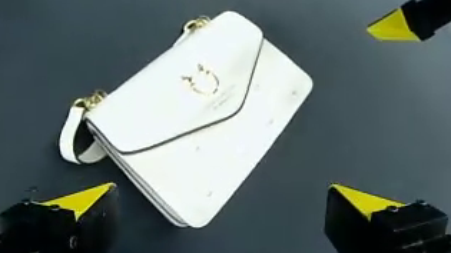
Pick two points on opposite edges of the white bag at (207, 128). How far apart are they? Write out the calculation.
True size ≈ 13.4 cm
Edge pixels: (138, 73), (254, 166)
Size in the image = sqrt((254 - 138)^2 + (166 - 73)^2) = 149 px
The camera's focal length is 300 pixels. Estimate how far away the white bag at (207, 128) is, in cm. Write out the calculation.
Depth = focal length * true size / size in the image = 300 * 13.4 / 149 = 27.0 cm
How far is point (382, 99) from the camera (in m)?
0.441
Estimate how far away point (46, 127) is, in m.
0.267
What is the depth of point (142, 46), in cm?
33.8
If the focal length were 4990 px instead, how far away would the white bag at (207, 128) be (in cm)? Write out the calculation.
Depth = focal length * true size / size in the image = 4990 * 13.4 / 149 = 448.8 cm
